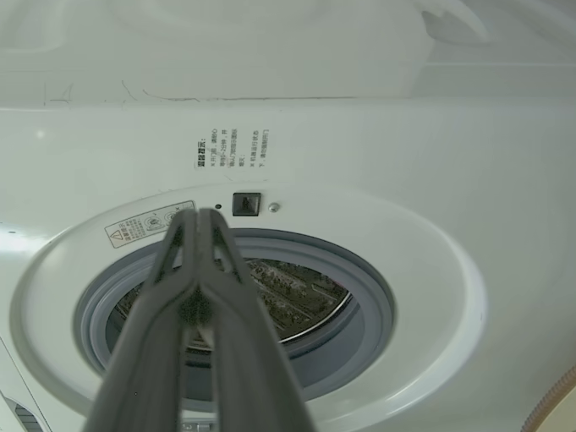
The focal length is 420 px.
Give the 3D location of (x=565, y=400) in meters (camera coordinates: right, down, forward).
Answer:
(0.287, 0.193, 0.503)

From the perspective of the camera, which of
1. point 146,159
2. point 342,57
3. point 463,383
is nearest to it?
point 146,159

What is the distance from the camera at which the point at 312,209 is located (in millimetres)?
352

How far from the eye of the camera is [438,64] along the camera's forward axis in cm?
32.7

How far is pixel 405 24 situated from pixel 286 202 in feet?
0.691

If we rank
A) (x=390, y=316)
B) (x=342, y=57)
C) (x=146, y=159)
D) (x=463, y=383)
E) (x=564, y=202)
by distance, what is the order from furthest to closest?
1. (x=463, y=383)
2. (x=390, y=316)
3. (x=564, y=202)
4. (x=342, y=57)
5. (x=146, y=159)

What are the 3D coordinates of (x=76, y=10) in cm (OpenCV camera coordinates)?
(-21.4, -21.4, 38.4)

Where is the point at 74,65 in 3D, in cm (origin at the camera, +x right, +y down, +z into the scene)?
(-15.4, -11.1, 27.4)

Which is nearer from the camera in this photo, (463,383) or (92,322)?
(92,322)

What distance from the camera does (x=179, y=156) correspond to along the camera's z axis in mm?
273

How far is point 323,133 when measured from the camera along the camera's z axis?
0.282 m

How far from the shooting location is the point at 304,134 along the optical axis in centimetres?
28.0

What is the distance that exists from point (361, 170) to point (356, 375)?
335 mm

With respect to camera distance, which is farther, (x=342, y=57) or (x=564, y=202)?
(x=564, y=202)

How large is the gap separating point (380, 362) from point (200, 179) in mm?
359

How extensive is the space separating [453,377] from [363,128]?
0.377 metres

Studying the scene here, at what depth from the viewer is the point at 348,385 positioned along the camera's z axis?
0.569 m

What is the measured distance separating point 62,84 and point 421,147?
0.247 meters

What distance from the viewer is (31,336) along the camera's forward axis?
1.336ft

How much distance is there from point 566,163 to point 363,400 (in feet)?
1.303

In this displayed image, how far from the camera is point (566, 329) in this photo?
0.500 metres

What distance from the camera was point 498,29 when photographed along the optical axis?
0.419 m

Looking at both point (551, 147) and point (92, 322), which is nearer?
point (551, 147)
